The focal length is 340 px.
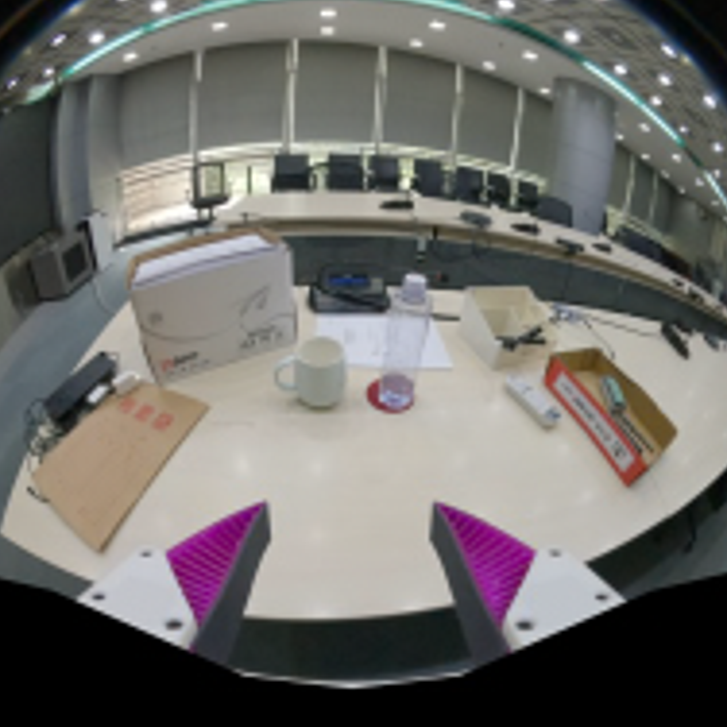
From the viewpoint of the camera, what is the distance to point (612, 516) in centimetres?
41.7

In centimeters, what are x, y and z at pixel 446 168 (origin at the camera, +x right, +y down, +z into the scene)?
(143.9, -336.9, 497.7)

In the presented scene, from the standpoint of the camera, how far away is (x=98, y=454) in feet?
1.426

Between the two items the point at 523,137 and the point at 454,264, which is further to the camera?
the point at 523,137

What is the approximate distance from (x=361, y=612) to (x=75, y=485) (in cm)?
48.9

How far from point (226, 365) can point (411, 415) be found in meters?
0.387

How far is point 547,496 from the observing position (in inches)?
18.02

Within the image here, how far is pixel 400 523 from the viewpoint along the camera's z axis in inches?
16.59

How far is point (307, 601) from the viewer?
12.76 inches

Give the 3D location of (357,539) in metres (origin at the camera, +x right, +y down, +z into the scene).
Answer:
(-0.006, 0.228, 0.399)

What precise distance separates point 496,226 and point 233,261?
6.597 feet

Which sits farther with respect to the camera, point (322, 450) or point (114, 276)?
point (114, 276)

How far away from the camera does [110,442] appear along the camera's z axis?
0.460 metres

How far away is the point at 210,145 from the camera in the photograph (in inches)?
147.23

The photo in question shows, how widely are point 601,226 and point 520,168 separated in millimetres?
2408

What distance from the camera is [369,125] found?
167.94 inches

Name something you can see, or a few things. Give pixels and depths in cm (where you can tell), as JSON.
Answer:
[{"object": "open orange-trimmed box", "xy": [612, 407]}, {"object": "clear bottle", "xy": [411, 322]}, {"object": "white mug", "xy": [315, 369], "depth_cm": 52.5}, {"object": "white box", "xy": [214, 307], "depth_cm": 57.5}, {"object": "pale table", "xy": [346, 485], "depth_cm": 46.7}]

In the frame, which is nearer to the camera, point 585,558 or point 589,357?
point 585,558
